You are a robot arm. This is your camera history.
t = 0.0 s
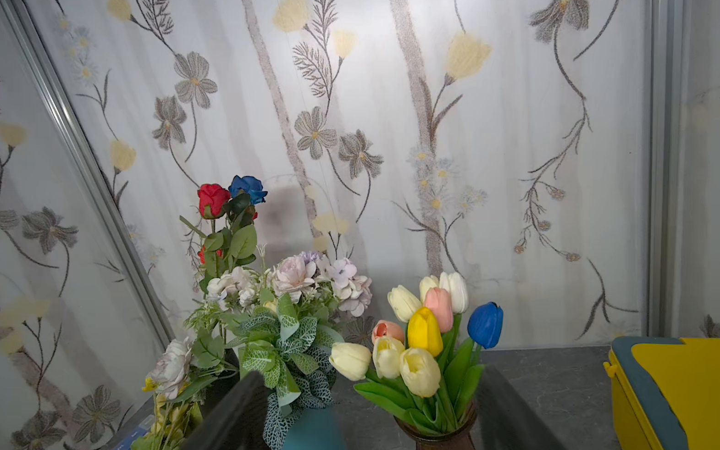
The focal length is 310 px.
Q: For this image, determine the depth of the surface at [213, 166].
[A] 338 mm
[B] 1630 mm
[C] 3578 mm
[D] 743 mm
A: [D]
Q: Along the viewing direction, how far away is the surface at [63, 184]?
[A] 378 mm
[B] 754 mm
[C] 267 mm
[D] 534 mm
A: [B]
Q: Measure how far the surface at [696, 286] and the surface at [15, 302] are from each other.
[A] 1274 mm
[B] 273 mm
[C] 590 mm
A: [A]
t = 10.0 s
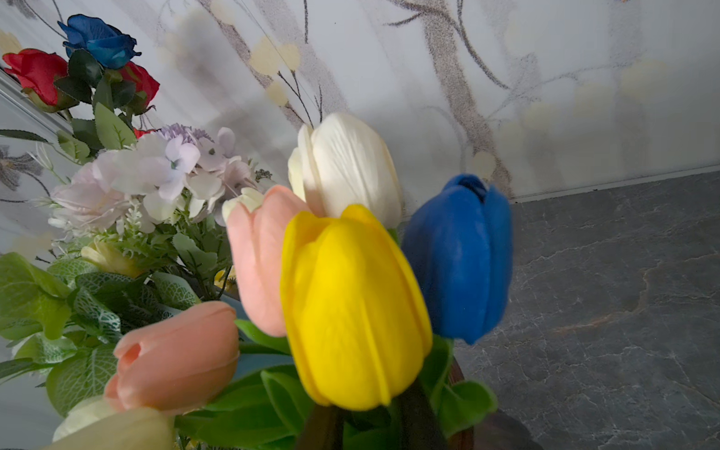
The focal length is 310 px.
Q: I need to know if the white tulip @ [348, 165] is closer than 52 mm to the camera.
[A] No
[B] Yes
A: [A]
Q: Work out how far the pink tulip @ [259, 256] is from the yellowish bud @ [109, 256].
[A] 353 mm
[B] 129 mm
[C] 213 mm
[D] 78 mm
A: [C]
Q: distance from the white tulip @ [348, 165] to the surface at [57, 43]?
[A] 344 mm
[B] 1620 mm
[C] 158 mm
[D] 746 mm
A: [D]
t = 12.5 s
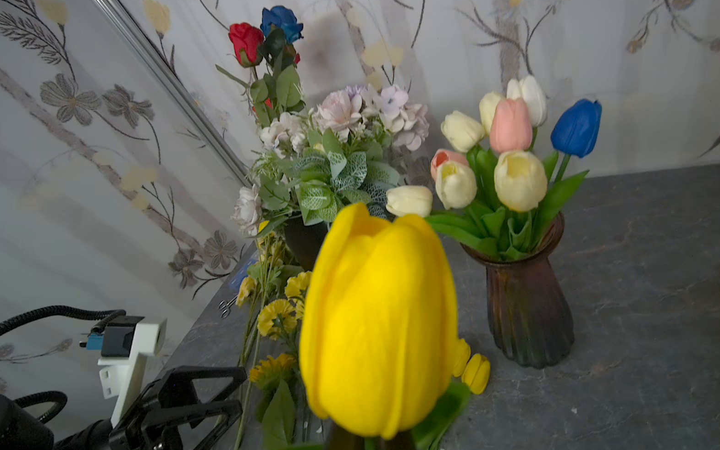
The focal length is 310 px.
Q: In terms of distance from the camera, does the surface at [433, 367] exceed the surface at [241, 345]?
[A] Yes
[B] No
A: [B]
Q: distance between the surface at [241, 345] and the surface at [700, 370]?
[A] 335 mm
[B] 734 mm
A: [B]
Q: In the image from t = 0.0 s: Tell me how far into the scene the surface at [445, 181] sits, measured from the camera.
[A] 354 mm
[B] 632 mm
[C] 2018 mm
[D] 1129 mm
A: [B]
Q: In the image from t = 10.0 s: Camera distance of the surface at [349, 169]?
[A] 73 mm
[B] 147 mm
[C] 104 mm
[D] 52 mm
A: [C]
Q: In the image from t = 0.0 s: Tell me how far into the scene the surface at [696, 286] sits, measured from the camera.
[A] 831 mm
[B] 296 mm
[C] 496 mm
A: [C]
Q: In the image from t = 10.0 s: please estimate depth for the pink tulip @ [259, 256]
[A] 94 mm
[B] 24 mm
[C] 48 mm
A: [A]
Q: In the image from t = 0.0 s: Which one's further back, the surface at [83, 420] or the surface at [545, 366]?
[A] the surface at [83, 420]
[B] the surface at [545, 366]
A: [A]
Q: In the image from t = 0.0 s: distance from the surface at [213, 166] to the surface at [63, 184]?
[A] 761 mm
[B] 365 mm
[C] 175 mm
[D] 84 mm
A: [B]
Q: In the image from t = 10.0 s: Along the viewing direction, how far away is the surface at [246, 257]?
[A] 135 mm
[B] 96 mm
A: [B]
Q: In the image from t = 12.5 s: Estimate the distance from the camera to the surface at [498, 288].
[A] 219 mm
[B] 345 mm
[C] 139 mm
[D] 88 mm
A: [B]
